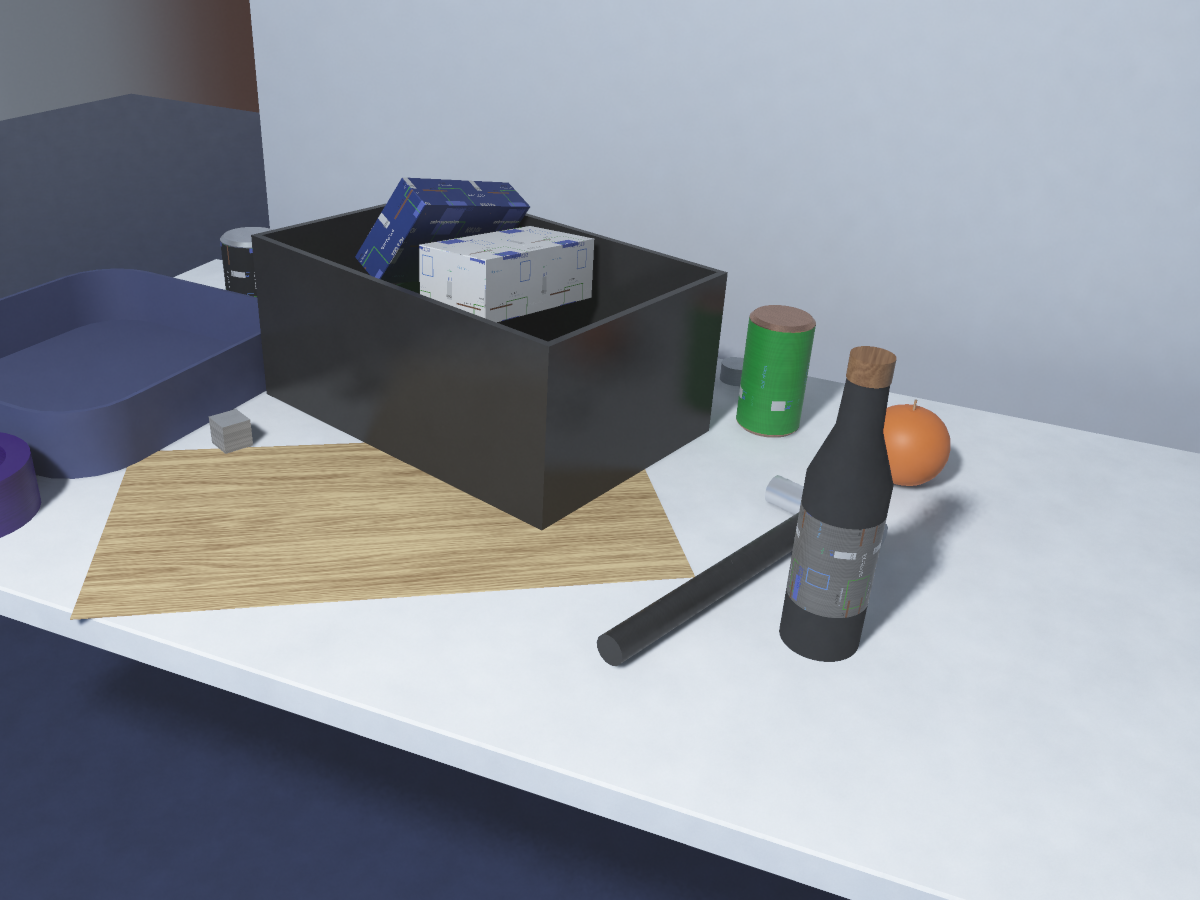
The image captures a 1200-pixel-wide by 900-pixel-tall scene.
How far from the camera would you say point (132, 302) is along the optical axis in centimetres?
125.2

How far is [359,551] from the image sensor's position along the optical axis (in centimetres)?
87.4

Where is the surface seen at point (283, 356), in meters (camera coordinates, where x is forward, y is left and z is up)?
(1.074, 0.317, 0.094)

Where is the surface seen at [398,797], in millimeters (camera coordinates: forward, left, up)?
(1735, 326, -561)

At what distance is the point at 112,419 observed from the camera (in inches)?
37.09

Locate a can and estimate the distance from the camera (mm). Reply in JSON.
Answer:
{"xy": [775, 370], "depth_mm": 1059}

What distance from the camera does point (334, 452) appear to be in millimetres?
1017

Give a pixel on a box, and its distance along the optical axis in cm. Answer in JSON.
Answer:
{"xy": [435, 221], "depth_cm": 103.3}

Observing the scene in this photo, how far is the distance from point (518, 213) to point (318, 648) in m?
0.54

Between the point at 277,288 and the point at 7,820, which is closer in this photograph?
the point at 277,288

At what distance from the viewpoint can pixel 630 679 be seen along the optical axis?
0.76 meters

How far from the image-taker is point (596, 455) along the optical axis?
946mm

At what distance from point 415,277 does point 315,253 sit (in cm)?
10.7

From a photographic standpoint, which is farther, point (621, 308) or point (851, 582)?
point (621, 308)

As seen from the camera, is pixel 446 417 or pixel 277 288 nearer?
pixel 446 417

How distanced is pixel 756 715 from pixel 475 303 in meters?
0.46

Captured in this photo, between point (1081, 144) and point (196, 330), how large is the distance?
100.7cm

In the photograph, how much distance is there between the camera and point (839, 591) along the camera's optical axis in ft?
2.48

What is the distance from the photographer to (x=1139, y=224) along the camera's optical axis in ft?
3.86
